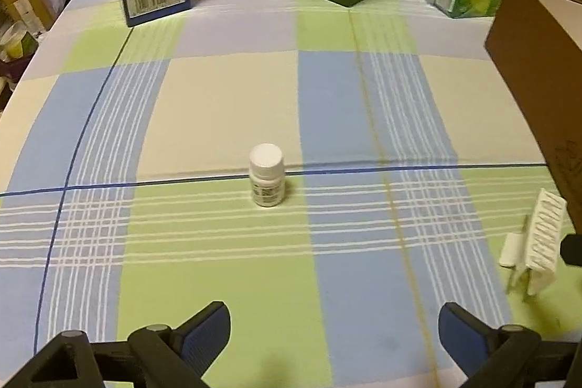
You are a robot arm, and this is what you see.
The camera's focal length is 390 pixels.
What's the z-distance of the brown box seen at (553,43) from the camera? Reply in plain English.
Depth: 33.6 cm.
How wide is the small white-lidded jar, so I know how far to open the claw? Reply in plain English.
My estimate is 2.6 cm.
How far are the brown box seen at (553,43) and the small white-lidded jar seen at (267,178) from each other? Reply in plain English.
About 32.1 cm.
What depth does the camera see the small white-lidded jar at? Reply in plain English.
I'd say 28.4 cm.
